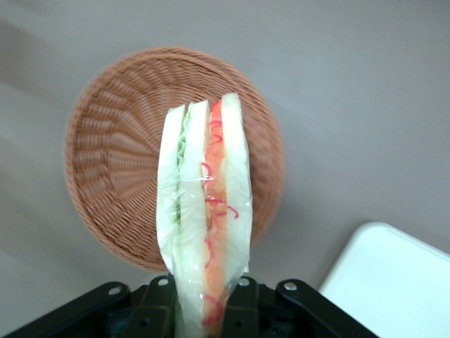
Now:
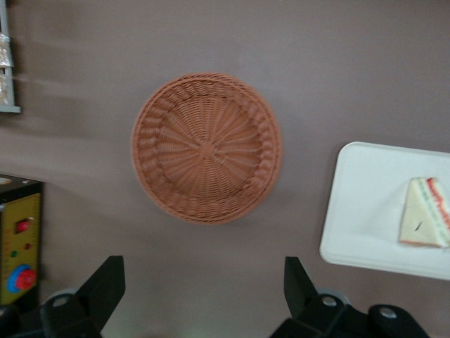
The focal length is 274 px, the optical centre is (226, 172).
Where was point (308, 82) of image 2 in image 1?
[348, 121]
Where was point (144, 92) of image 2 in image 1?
[119, 55]
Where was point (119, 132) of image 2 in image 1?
[70, 97]
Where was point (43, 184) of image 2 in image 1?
out of view
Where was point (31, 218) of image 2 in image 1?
out of view
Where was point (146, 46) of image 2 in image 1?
out of view
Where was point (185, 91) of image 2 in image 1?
[169, 72]
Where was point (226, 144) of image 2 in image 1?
hidden
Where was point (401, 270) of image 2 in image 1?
out of view
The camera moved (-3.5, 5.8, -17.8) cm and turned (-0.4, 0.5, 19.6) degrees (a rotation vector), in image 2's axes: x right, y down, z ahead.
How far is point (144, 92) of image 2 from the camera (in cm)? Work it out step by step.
In image 1: (119, 55)
Lens distortion: small
Without the rotation = (119, 55) rotated by (0.4, -0.5, -19.6) degrees = (82, 96)
Disparity in x = 82 − 144 = -62 px
Pixels from centre = 82 − 226 = -144 px
Depth = (focal length × move right − pixels from centre × move ahead) ÷ disparity = (274 × (-3.5) − (-144) × (-17.8)) ÷ (-62) = (-959 − 2563.2) ÷ (-62) = -3522.2 ÷ (-62) = 56.8 cm
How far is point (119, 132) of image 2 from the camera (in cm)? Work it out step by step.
In image 1: (70, 97)
Lens distortion: small
Without the rotation = (70, 97) rotated by (0.4, -0.5, -19.6) degrees = (50, 152)
Disparity in x = 50 − 119 = -69 px
Pixels from centre = 50 − 226 = -176 px
Depth = (focal length × move right − pixels from centre × move ahead) ÷ disparity = (274 × (-3.5) − (-176) × (-17.8)) ÷ (-69) = (-959 − 3132.8) ÷ (-69) = -4091.8 ÷ (-69) = 59.3 cm
